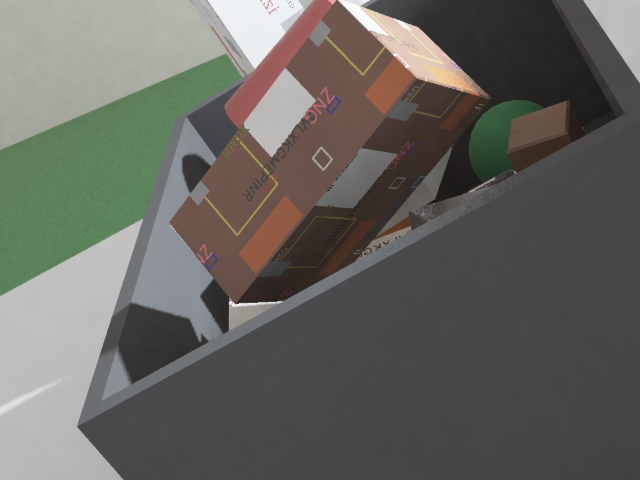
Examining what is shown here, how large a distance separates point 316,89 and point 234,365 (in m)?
0.139

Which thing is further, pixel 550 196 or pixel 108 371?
pixel 108 371

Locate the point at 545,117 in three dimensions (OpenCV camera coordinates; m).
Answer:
(0.119, -0.065, 0.631)

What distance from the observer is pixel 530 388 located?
55.3 cm

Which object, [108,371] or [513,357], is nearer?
[513,357]

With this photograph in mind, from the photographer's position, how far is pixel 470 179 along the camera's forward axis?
930 millimetres

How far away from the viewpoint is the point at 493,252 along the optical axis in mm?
521

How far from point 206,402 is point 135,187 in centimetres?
326.9

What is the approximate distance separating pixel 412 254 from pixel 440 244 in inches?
0.51

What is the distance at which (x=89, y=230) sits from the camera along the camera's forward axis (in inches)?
144.99

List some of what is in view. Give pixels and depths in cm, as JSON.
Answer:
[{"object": "box", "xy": [327, 155], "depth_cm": 57.4}]

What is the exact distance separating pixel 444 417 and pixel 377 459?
40mm

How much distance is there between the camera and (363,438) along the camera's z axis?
0.567 meters

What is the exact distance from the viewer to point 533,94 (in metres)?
0.898

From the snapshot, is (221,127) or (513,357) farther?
(221,127)

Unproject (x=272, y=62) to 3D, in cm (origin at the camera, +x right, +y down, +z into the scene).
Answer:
(-3.2, -11.9, 80.2)

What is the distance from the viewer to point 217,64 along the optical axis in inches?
175.95

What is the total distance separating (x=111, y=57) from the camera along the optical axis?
481.8 cm
